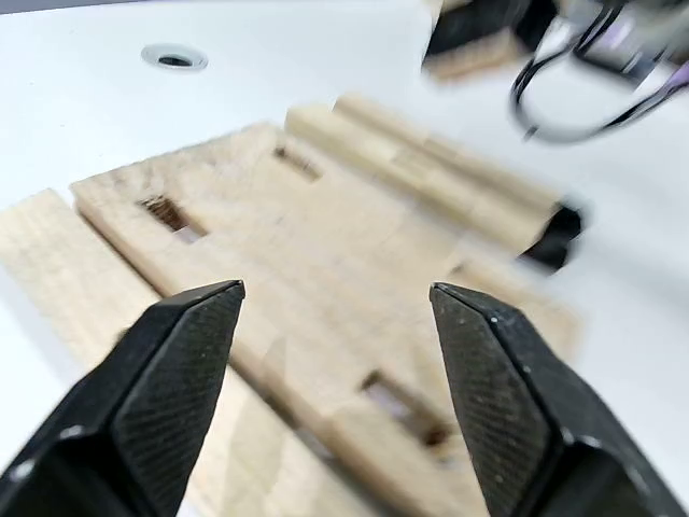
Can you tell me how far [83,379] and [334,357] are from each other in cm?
9.0

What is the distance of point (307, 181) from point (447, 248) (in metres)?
0.101

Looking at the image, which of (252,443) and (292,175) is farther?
(292,175)

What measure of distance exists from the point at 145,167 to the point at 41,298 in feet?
0.298

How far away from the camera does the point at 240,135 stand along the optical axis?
229 mm

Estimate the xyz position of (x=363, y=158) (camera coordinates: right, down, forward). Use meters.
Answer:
(0.015, -0.094, 0.261)

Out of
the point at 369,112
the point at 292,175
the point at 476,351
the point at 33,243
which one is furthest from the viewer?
the point at 369,112

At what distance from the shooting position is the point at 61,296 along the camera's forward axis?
134mm

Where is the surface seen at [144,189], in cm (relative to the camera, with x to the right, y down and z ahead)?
(-10.8, -4.7, 17.7)

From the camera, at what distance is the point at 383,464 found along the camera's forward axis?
109mm

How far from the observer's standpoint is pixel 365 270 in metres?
0.174

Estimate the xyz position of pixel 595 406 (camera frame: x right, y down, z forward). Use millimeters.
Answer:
(41, 21, 54)

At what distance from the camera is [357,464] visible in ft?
0.367

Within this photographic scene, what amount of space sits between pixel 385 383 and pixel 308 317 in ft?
0.144

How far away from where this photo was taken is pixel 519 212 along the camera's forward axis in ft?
0.815

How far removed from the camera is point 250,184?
19.9 cm

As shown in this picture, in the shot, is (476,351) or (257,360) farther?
(257,360)

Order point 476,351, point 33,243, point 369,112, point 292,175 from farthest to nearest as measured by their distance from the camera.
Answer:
1. point 369,112
2. point 292,175
3. point 33,243
4. point 476,351

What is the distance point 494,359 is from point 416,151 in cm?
25.5

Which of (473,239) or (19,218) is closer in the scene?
(19,218)

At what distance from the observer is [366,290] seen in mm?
165

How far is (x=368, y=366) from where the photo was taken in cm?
13.4

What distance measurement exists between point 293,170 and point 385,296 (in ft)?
0.370
